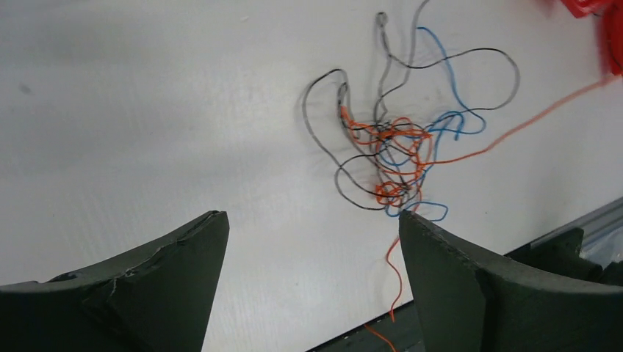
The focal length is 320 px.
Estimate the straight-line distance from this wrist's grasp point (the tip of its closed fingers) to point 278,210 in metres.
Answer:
0.122

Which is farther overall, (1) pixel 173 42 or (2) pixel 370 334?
(2) pixel 370 334

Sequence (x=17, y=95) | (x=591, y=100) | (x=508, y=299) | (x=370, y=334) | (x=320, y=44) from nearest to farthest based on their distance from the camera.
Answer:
1. (x=508, y=299)
2. (x=17, y=95)
3. (x=320, y=44)
4. (x=370, y=334)
5. (x=591, y=100)

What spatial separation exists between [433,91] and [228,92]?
20.1 cm

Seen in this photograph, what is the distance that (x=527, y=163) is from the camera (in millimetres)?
413

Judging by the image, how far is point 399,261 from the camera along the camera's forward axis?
0.350 metres

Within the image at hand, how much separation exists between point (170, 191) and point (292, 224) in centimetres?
10.4

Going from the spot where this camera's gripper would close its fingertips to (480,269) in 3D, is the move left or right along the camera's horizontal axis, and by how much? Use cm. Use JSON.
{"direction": "right", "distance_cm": 4.3}

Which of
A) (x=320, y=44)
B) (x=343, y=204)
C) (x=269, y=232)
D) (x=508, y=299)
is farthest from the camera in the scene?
(x=343, y=204)

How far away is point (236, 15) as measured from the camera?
216 mm

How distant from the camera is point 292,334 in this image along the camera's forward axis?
310 millimetres

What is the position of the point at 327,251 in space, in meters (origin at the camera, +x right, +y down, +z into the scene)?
(0.011, 0.067, 0.302)

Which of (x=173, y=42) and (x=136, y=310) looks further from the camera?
(x=173, y=42)

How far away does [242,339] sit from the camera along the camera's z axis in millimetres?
286

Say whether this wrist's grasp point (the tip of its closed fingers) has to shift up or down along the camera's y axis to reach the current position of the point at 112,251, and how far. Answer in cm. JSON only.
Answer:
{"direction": "down", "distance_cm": 3.1}

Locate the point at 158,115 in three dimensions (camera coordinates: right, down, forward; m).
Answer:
(-0.105, -0.045, 0.209)

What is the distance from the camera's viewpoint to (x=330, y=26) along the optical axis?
24.8 cm

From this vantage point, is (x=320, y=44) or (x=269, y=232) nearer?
(x=320, y=44)

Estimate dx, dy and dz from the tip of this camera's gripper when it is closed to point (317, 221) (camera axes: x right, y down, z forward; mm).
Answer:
(3, 18, 138)

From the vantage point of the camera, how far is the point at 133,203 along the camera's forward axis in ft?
0.706

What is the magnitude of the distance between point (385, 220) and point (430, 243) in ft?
0.722

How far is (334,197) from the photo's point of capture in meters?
0.290

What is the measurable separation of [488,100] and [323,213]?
0.232 metres

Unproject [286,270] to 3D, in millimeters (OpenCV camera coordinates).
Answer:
(-26, 81, 287)

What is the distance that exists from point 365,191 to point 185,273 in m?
0.223

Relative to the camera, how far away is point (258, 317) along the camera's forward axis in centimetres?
28.8

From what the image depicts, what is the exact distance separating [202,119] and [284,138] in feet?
0.211
